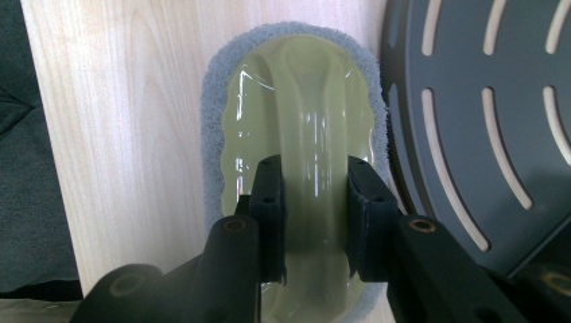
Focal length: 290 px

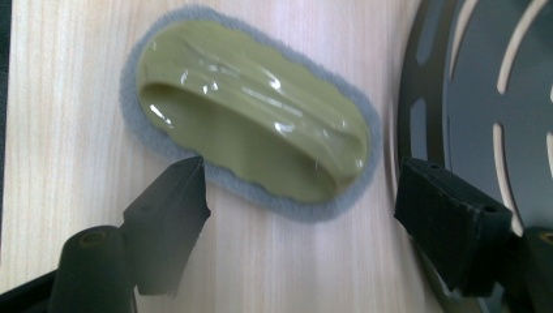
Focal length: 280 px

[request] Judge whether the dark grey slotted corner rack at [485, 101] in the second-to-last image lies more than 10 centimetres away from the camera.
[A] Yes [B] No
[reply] [A]
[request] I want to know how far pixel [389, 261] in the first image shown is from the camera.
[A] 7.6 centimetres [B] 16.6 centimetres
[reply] [A]
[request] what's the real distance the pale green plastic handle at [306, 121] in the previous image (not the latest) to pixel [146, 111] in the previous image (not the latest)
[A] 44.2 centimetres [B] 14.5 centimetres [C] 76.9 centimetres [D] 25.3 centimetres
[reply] [B]
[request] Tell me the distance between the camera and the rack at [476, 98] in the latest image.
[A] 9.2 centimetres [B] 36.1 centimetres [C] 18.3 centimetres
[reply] [C]
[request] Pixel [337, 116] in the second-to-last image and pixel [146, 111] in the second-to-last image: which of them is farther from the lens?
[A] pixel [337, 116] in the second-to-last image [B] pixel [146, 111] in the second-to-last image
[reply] [B]
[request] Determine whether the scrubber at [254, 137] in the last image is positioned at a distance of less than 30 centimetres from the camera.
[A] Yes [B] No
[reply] [A]
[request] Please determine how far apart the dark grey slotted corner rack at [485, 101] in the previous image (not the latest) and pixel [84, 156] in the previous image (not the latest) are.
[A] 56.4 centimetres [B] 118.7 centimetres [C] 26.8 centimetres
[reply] [C]
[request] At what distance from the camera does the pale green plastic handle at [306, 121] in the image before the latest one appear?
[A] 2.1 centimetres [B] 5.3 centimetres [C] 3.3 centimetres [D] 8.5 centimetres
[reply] [D]
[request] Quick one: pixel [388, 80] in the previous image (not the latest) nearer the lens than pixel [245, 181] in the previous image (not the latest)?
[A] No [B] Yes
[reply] [A]
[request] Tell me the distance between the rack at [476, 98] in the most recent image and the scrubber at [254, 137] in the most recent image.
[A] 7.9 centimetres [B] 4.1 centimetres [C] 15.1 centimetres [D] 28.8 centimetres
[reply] [C]
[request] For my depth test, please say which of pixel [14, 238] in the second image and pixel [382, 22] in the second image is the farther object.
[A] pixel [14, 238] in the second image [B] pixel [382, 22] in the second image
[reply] [B]
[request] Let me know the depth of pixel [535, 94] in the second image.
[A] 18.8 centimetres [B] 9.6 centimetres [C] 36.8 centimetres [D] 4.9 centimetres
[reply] [A]
